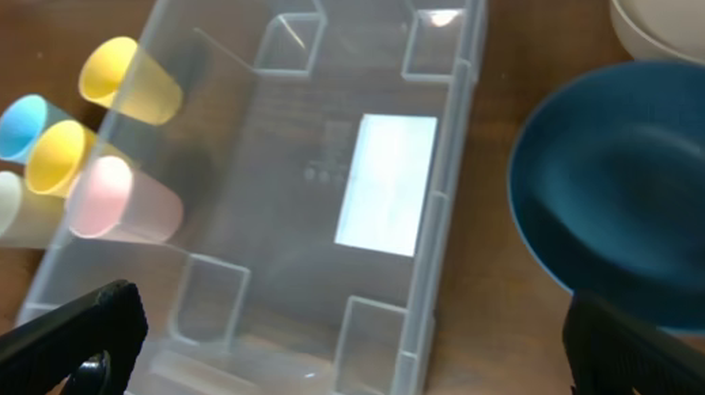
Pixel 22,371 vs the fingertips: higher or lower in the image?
Lower

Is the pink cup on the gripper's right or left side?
Left

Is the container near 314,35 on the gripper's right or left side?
Left

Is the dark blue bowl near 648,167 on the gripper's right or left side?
Right

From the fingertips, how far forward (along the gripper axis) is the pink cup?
25.0 cm

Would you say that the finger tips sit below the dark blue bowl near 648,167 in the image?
Yes

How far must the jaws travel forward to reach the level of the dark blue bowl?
21.4 cm

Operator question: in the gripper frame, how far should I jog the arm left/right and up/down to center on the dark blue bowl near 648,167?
Right by 21.5 cm / down by 6.3 cm

